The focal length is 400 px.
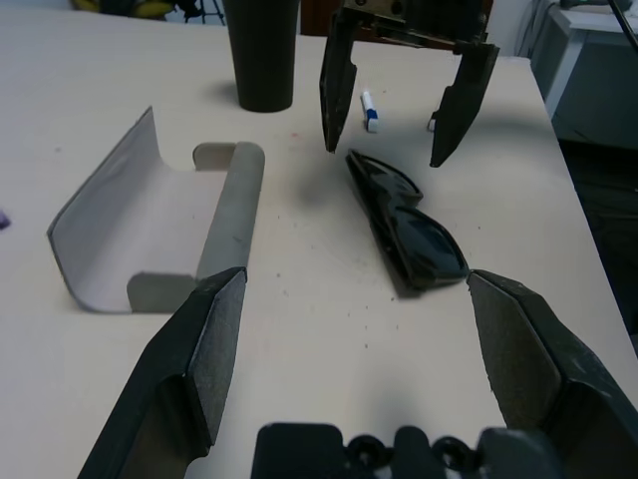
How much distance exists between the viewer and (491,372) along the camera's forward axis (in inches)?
4.00

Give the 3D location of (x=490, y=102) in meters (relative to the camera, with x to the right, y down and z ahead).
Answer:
(0.200, -0.163, 0.456)

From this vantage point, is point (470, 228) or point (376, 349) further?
point (470, 228)

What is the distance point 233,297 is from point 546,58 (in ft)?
6.22

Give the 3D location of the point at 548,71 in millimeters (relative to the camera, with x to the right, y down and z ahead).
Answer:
(899, -670, 1528)

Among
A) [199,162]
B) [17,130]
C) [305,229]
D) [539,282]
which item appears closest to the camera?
[539,282]

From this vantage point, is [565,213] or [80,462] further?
[565,213]

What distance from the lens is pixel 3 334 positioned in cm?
18.9

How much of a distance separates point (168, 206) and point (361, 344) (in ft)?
0.56

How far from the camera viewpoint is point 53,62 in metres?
0.53

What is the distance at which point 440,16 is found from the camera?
21.0 cm

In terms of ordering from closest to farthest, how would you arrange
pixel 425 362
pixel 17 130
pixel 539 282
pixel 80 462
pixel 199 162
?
pixel 80 462, pixel 425 362, pixel 539 282, pixel 199 162, pixel 17 130

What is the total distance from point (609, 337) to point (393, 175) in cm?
16.1

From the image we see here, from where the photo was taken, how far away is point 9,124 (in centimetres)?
37.5

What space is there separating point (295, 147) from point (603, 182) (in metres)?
1.88

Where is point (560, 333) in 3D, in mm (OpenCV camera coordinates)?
(51, 20, 83)

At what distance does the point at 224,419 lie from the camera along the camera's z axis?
0.16 m

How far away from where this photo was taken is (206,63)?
1.812ft

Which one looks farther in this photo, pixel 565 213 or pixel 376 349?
pixel 565 213

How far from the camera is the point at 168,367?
0.07 m

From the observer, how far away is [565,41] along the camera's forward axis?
4.618 ft

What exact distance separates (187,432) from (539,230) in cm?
26.0
